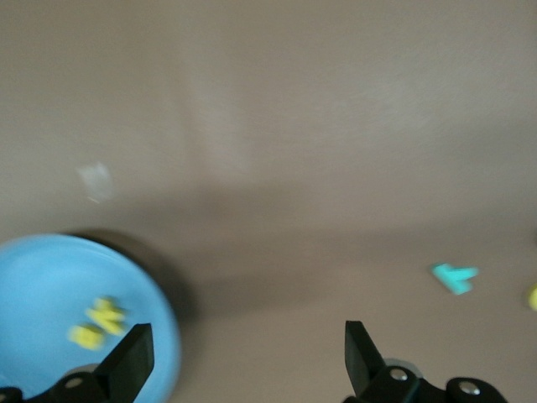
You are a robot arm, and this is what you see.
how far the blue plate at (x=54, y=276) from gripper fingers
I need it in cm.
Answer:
The fingertips are 23.3 centimeters from the blue plate at (x=54, y=276).
